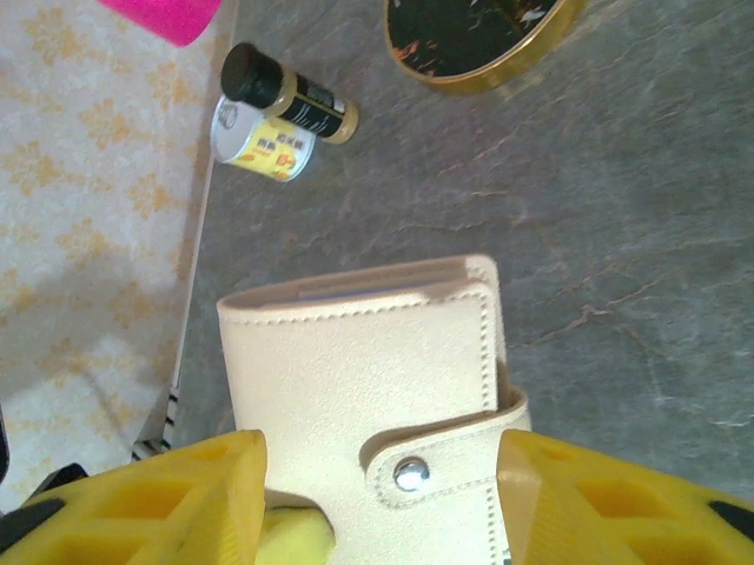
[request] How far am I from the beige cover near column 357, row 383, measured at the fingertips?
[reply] Measured at the fingertips, my distance to the beige cover is 1.2 in.
